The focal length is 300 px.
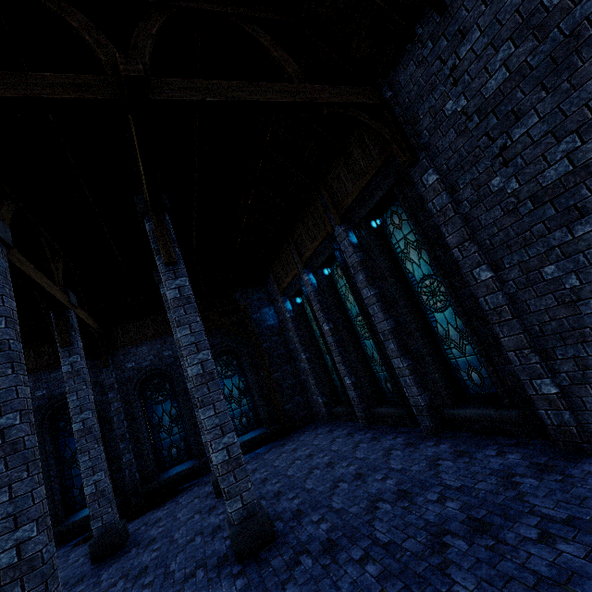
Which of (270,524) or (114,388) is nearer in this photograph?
(270,524)

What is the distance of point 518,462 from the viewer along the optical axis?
4695 millimetres

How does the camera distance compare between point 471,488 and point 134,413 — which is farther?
point 134,413

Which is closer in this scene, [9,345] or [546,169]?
[546,169]

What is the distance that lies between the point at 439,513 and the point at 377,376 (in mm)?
5093

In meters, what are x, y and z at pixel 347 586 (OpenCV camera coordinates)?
(0.62, 3.51, 3.57)

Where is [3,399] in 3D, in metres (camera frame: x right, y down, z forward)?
(-4.66, 1.64, 4.71)

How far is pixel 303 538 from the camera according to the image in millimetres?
4898

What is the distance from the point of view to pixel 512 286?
465cm

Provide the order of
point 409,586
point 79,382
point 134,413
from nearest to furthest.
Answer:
point 409,586 < point 79,382 < point 134,413

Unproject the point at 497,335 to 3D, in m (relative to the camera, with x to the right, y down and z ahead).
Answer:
(3.59, 0.70, 5.29)

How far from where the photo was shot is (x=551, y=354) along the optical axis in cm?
441

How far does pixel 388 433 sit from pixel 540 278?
5.84 m

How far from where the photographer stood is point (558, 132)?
12.2 feet

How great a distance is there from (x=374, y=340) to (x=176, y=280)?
5.44 metres

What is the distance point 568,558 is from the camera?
9.44 ft

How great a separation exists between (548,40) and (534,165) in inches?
55.1

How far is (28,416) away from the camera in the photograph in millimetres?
4910

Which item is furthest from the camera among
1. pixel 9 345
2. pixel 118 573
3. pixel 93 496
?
pixel 93 496

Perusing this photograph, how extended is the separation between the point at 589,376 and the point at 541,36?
4421mm

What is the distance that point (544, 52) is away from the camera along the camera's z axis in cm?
364

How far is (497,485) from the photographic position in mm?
4344

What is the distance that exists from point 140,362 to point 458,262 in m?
12.2
